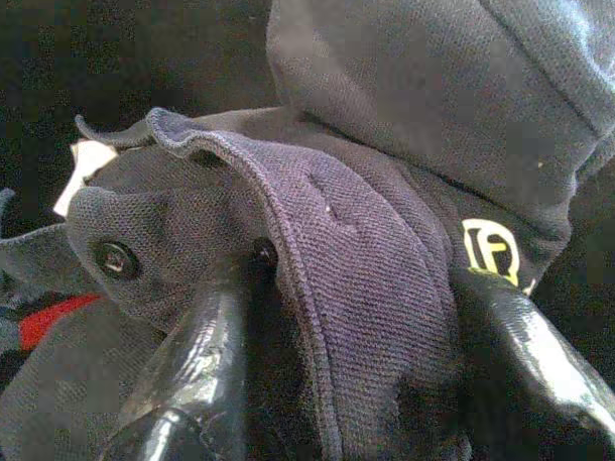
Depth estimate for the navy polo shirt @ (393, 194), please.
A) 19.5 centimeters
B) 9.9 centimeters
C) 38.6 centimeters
B)
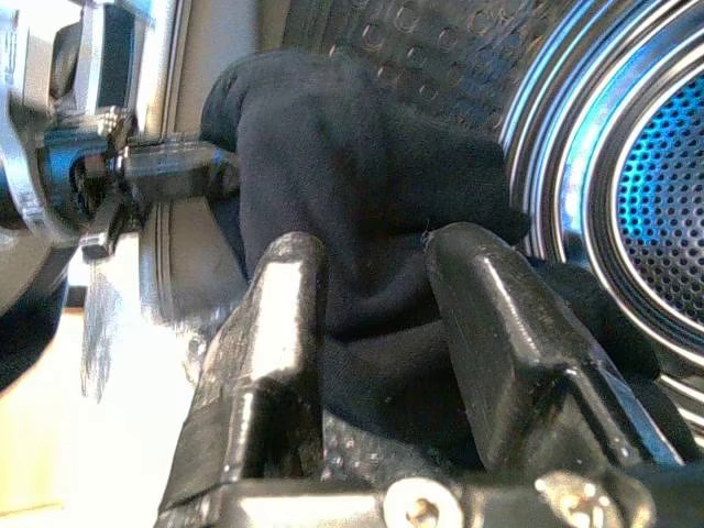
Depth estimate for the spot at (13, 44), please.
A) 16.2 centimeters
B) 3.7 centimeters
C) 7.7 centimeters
A)
